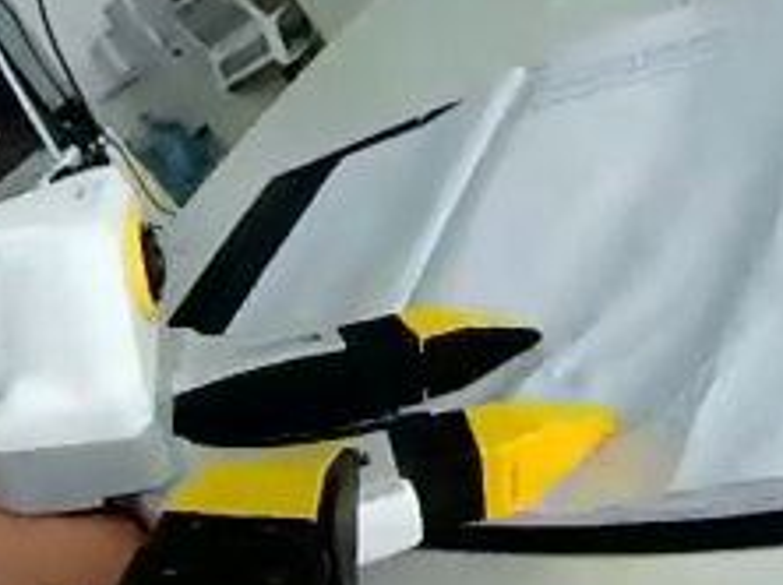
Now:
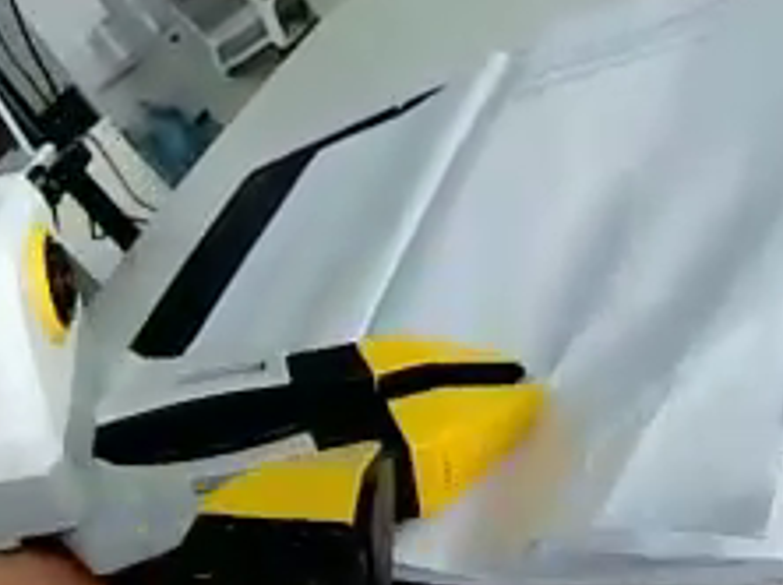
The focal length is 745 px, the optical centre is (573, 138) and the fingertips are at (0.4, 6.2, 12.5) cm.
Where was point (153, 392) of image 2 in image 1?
[219, 363]
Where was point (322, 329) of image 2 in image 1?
[360, 311]
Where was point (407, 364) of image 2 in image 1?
[448, 329]
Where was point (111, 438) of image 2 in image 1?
[186, 406]
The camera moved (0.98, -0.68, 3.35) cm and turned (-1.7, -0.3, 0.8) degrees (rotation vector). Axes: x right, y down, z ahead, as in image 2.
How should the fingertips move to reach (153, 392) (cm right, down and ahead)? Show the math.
Same point in image 1: (219, 363)
Lens distortion: too large to triangulate
Estimated depth ≈ 17.1 cm
Right of the camera ≈ -11.5 cm
Down from the camera ≈ 6.9 cm
Offset = (right, down, depth) − fingertips = (-11.5, 6.9, 17.1) − (0.4, 6.2, 12.5) = (-11.9, 0.7, 4.6) cm
Is that point where the fingertips would close? no
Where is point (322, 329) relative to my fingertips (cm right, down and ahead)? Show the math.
Same point in image 1: (360, 311)
Lens distortion: too large to triangulate
Estimated depth ≈ 30.3 cm
Right of the camera ≈ -10.9 cm
Down from the camera ≈ 8.3 cm
Offset = (right, down, depth) − fingertips = (-10.9, 8.3, 30.3) − (0.4, 6.2, 12.5) = (-11.3, 2.1, 17.8) cm
Is that point where the fingertips would close? no
